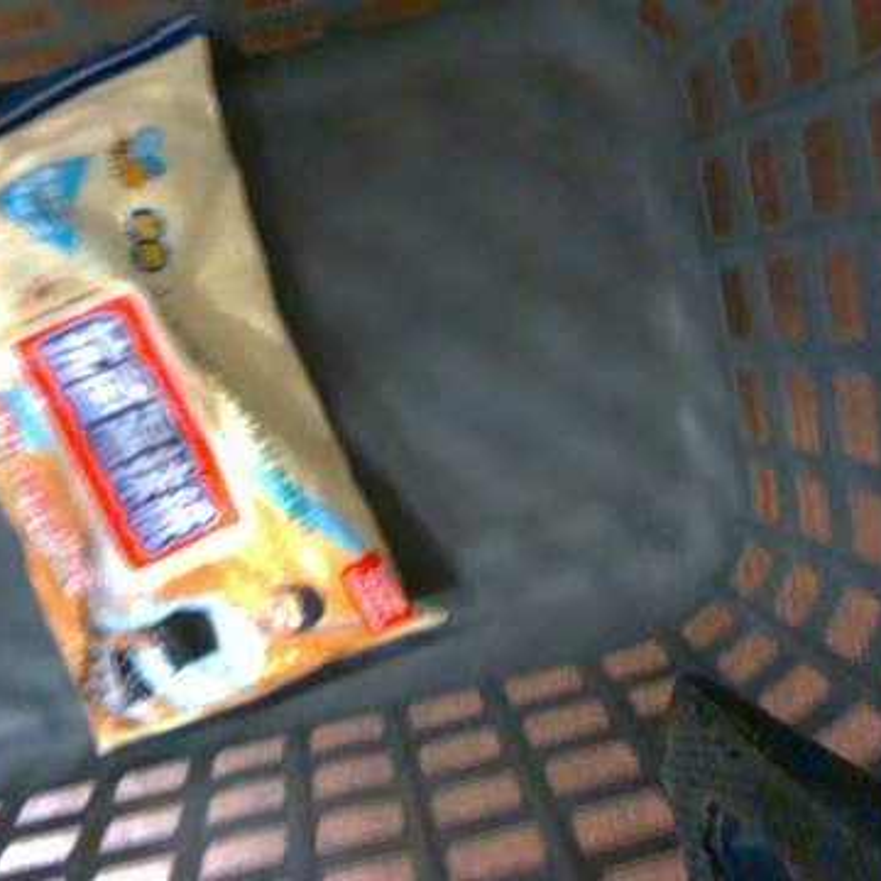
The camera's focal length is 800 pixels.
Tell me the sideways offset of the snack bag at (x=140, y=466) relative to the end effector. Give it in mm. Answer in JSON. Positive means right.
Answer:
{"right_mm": -60}
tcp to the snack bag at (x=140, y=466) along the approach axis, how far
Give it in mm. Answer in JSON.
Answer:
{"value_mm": 158}
